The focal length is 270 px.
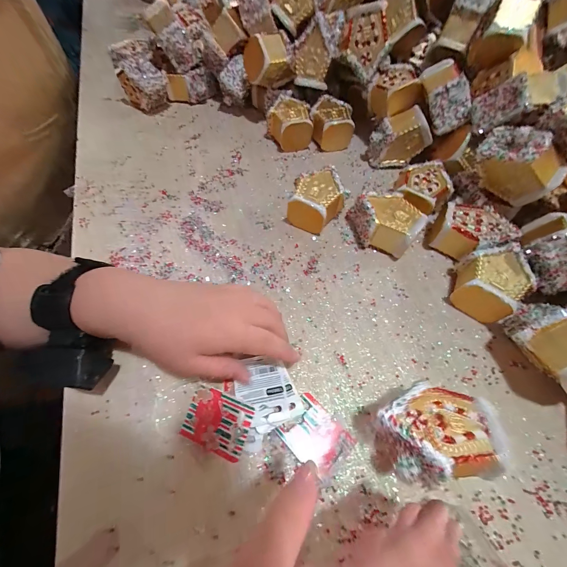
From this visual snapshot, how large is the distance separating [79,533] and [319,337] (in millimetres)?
242

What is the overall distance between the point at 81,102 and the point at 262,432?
0.655m

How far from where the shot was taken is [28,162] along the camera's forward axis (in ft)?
1.452

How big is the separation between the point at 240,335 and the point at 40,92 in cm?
59.7

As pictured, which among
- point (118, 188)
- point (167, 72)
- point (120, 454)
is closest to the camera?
point (120, 454)

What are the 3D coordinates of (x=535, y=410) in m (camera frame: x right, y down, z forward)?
(0.234, 0.118, 0.254)

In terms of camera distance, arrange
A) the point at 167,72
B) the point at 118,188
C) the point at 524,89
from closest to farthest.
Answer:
the point at 524,89
the point at 118,188
the point at 167,72

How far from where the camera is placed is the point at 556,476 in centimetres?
22.8

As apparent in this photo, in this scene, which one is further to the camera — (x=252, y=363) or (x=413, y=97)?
(x=413, y=97)

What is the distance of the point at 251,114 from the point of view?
0.489m

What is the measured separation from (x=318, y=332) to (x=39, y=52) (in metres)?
0.668

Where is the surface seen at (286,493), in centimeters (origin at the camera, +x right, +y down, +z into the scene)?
(0.2, 11.0, 14.2)

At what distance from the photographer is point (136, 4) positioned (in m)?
0.801

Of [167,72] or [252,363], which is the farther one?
[167,72]

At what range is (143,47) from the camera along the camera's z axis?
50.6 cm

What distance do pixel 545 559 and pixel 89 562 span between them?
332 millimetres

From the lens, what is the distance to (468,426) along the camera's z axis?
19.5 centimetres

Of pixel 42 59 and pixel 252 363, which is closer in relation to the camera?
pixel 252 363

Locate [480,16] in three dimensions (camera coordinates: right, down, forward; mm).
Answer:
(264, -357, 365)

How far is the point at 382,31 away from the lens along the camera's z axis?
0.365 m

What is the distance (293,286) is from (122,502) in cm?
23.8

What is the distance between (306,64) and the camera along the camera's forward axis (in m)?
0.413

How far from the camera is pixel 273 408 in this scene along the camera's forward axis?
0.768ft
